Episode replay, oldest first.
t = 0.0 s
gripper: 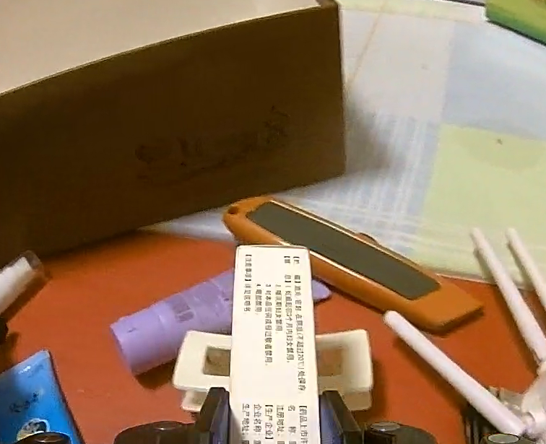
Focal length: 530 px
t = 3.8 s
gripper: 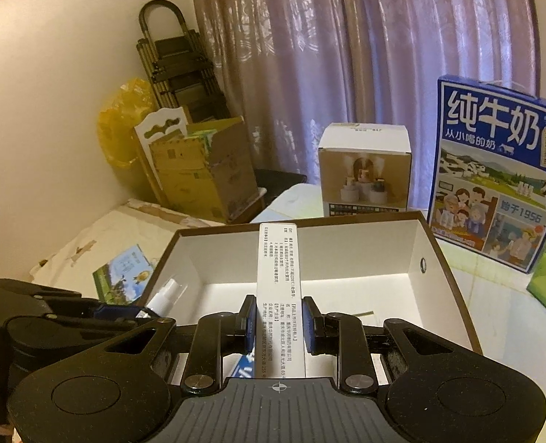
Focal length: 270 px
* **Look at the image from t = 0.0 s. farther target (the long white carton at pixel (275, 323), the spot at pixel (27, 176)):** The spot at pixel (27, 176)
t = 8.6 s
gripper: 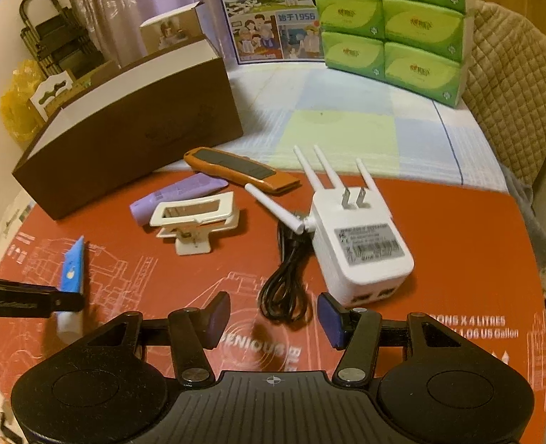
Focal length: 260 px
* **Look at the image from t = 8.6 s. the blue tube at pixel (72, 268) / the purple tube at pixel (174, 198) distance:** 14.9cm
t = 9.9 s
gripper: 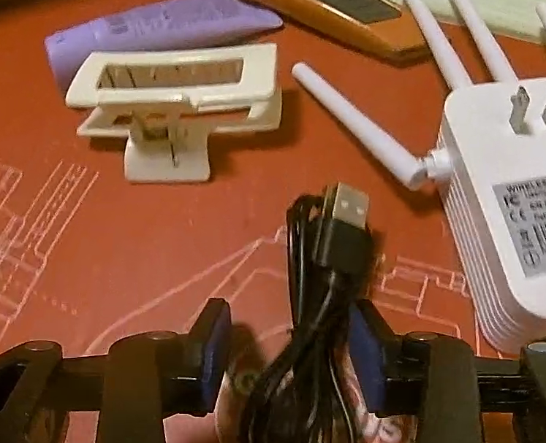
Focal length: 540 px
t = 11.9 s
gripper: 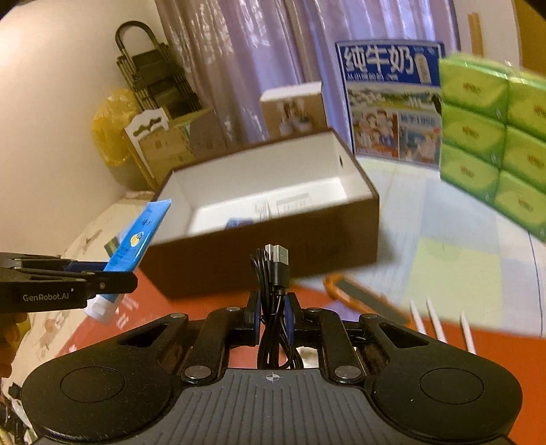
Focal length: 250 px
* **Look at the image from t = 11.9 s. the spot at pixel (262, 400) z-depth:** 4.8cm
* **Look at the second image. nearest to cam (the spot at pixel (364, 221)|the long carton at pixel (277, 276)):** The long carton at pixel (277, 276)
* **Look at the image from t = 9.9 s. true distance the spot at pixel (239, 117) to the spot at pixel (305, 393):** 10.7cm
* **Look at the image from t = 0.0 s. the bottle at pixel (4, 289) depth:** 29.4cm
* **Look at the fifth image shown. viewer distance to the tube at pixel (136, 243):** 22.1cm
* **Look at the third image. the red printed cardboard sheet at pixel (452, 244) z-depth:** 19.9cm
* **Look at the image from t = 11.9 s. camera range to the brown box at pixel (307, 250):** 32.0cm
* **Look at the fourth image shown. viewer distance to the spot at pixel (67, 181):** 21.9cm
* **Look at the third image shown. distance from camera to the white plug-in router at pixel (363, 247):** 17.1cm
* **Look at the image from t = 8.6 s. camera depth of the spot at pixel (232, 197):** 24.4cm
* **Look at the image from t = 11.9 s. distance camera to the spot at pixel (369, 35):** 92.8cm
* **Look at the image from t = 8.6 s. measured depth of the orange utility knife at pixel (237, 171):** 28.0cm
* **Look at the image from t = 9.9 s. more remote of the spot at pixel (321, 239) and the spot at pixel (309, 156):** The spot at pixel (309, 156)
